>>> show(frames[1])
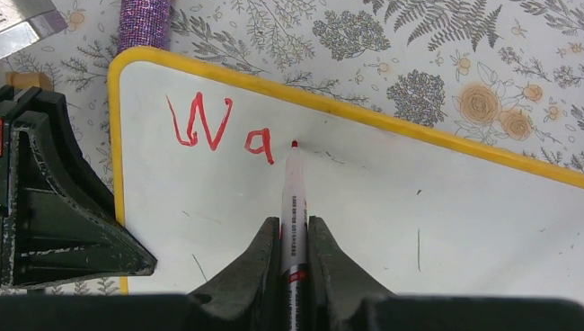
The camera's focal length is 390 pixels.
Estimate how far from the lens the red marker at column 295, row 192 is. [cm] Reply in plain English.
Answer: 14.9 cm.
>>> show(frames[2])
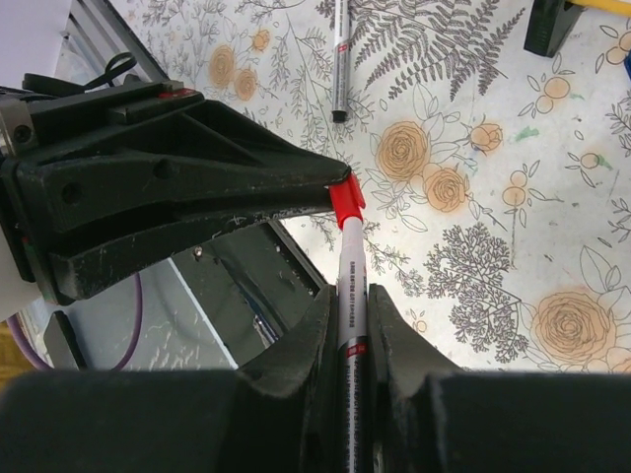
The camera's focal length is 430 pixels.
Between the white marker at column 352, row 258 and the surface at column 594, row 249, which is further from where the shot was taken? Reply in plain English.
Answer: The surface at column 594, row 249.
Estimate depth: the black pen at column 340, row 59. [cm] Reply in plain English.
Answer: 30.3 cm, roughly.
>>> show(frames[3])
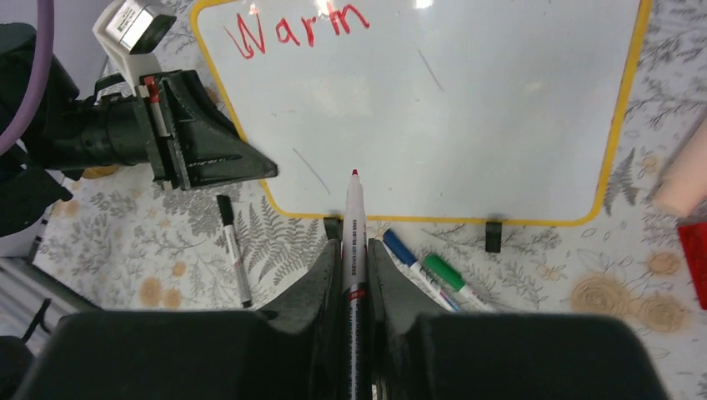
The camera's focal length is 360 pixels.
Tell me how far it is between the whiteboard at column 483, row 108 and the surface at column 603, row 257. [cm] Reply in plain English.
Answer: Around 17.1 cm, point to point.
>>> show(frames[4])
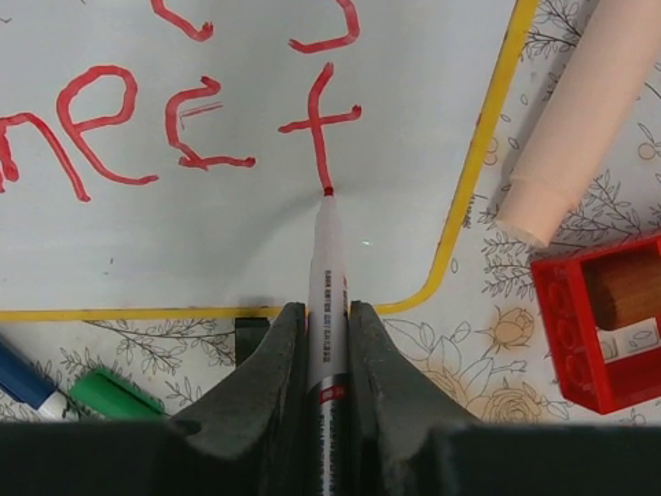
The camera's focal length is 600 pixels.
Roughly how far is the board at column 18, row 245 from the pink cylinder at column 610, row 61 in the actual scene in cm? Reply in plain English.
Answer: Close to 24.0 cm.
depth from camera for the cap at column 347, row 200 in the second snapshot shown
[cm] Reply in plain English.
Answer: 19.1 cm, roughly.
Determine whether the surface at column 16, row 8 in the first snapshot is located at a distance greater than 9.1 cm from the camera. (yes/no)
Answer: Yes.
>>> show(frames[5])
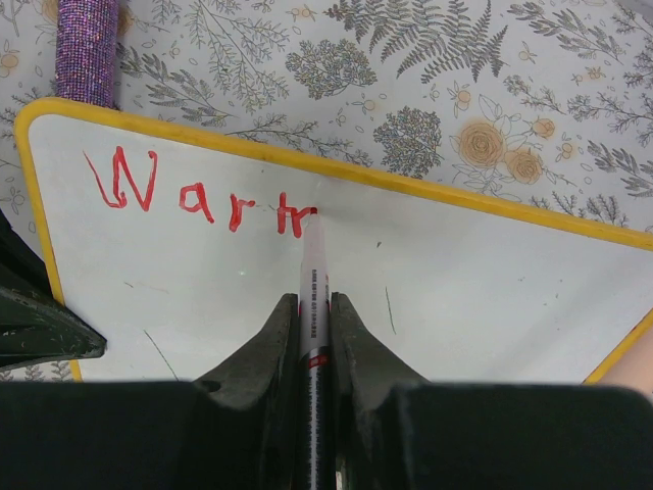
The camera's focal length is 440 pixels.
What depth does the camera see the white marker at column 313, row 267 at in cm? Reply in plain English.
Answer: Maybe 14.6 cm.
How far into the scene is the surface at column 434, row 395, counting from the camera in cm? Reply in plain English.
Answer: Roughly 3.5 cm.
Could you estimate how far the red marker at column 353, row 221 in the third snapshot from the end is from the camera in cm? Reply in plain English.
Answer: Estimated at 14.8 cm.
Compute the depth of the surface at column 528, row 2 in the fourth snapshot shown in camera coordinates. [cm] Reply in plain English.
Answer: 14.6 cm, roughly.
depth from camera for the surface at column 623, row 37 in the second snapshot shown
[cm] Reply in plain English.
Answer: It's 19.4 cm away.
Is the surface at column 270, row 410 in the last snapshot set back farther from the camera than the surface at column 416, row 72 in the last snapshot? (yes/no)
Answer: No.
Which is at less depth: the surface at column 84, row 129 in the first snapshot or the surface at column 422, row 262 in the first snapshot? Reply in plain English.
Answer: Looks like the surface at column 422, row 262 in the first snapshot.
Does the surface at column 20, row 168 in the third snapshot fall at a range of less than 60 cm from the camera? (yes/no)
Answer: Yes.
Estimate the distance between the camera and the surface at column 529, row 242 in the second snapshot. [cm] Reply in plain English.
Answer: 22.7 cm, roughly.
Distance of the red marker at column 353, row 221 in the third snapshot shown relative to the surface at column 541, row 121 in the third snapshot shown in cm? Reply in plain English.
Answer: approx 16.4 cm
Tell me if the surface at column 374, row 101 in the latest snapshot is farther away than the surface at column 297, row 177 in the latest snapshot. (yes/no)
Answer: Yes.
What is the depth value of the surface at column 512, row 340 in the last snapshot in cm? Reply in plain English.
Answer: Maybe 22.0 cm.
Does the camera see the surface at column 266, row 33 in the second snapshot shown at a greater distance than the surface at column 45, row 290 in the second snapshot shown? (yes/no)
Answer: Yes.
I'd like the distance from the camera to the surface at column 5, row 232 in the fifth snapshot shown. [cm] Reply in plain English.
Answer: Roughly 23.6 cm.
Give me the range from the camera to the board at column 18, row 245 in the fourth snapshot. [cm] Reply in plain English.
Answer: Looks like 19.5 cm.
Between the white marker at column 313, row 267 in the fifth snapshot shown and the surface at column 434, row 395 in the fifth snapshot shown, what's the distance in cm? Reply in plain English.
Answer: Roughly 11.2 cm.
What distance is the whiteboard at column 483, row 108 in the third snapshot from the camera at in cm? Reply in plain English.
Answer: About 24.5 cm from the camera.
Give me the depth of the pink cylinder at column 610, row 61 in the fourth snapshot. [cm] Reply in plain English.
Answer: About 24.8 cm.
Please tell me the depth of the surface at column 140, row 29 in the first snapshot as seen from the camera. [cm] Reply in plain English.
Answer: 32.7 cm.
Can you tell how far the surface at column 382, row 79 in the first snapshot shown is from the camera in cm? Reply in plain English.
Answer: The depth is 37.0 cm.
